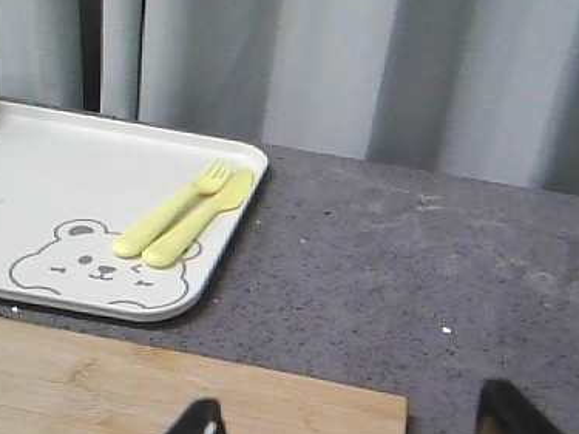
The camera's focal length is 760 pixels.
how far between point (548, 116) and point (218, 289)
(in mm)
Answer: Approximately 361 millimetres.
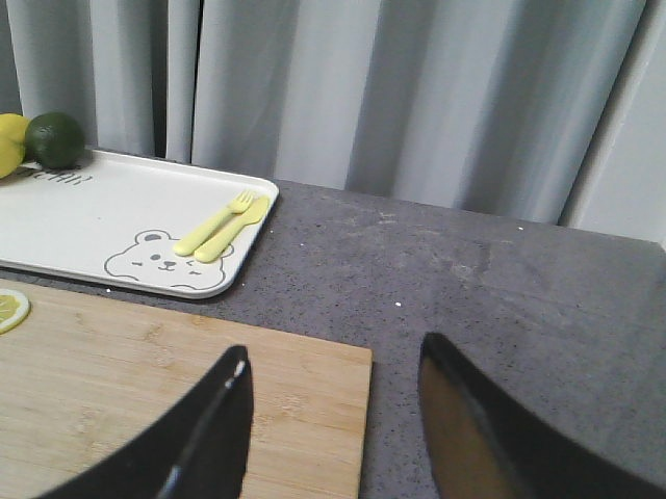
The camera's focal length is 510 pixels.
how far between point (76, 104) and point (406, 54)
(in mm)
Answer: Approximately 482 millimetres.
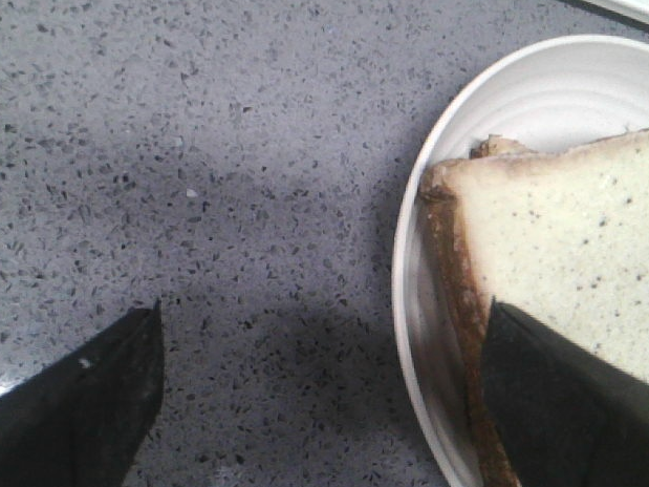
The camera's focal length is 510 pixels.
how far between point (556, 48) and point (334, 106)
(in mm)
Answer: Approximately 84 millimetres.
